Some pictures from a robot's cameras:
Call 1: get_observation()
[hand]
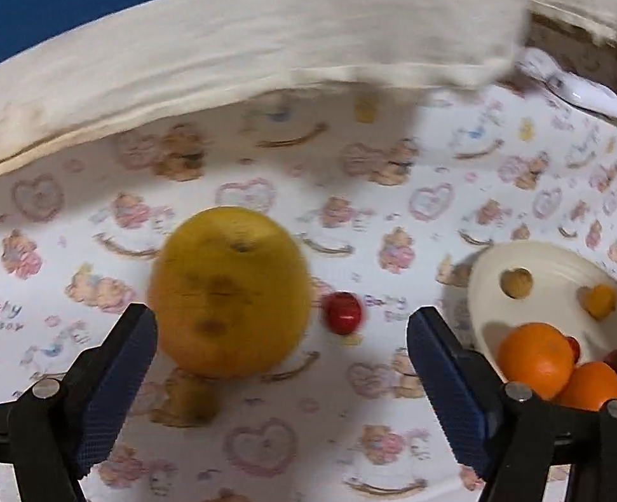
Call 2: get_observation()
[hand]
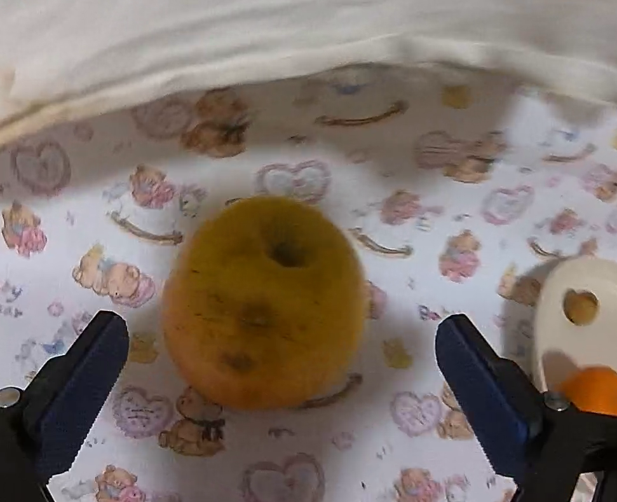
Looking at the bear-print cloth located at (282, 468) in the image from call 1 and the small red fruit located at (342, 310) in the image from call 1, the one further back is the small red fruit.
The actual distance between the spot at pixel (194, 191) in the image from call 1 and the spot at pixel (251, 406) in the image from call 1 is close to 12.7 cm.
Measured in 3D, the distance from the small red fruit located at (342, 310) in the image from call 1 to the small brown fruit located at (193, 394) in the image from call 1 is 10.2 cm.
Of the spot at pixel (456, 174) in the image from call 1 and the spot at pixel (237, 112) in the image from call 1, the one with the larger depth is the spot at pixel (456, 174) in the image from call 1.
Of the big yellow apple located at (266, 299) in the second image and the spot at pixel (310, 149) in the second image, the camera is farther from the spot at pixel (310, 149) in the second image.
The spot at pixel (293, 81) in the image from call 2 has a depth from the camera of 14.4 cm.
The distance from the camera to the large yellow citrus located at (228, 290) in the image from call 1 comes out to 16.4 cm.
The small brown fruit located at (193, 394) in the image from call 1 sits 17.4 cm from the camera.
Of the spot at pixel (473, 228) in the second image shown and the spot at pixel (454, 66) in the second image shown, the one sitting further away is the spot at pixel (473, 228) in the second image shown.
